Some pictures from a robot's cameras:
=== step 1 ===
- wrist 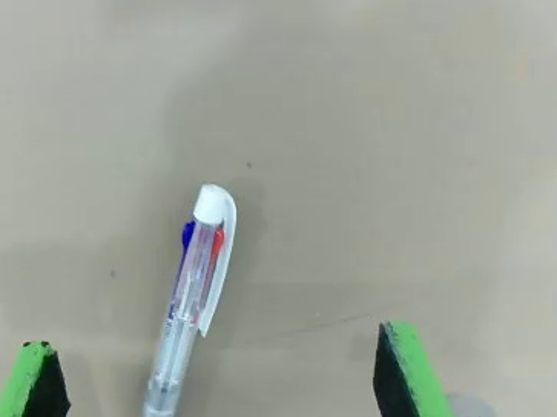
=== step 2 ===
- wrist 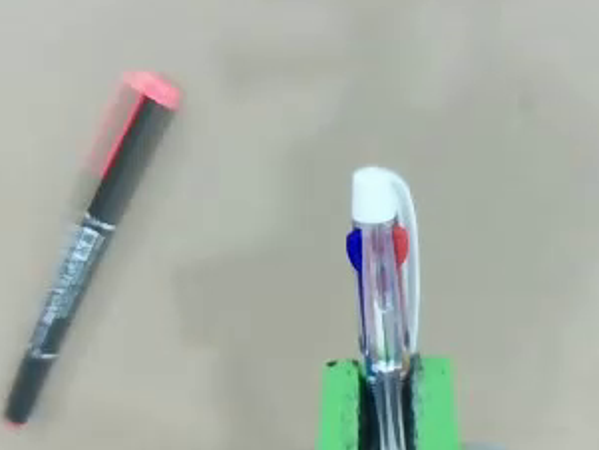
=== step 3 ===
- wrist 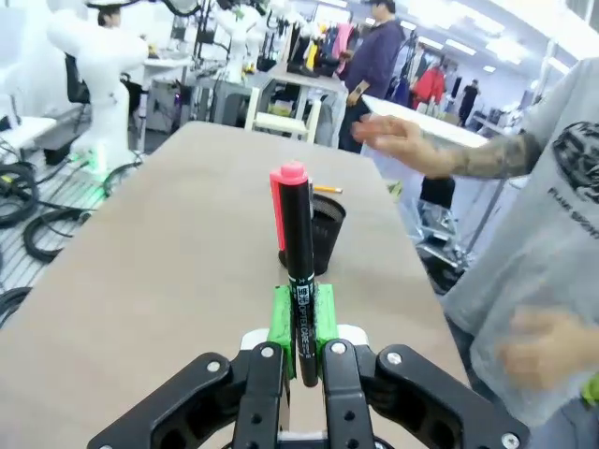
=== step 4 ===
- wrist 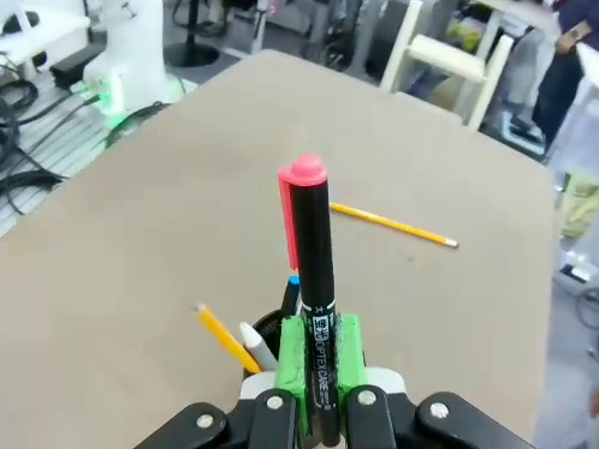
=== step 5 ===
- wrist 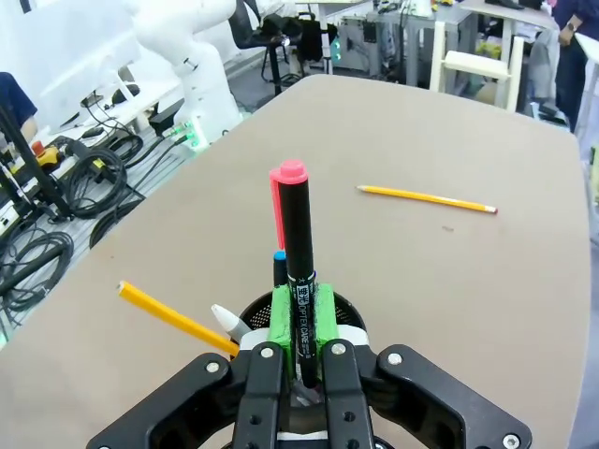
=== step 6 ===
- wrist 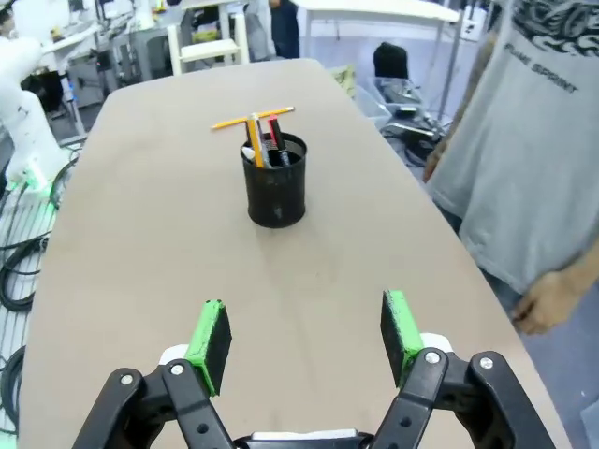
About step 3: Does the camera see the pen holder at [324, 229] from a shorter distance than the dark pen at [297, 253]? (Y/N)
N.

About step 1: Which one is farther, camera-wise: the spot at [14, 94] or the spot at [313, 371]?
The spot at [313, 371].

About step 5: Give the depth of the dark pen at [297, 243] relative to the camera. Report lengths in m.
0.114 metres.

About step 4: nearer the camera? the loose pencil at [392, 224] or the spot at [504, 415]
The spot at [504, 415].

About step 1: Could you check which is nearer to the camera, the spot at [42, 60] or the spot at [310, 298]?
The spot at [42, 60].

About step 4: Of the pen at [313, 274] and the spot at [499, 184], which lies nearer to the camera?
The pen at [313, 274].

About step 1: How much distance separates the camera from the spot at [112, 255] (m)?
0.154 metres.

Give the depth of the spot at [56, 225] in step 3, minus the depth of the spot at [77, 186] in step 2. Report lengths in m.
0.407 metres.

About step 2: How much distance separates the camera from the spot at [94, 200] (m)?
0.224 metres.

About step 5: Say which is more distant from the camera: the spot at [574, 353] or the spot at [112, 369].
The spot at [112, 369].

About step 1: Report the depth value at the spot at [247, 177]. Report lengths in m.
0.148 metres.

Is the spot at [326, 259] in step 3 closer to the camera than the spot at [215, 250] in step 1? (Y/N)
N.

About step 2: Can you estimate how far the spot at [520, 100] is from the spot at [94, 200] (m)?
0.139 metres.

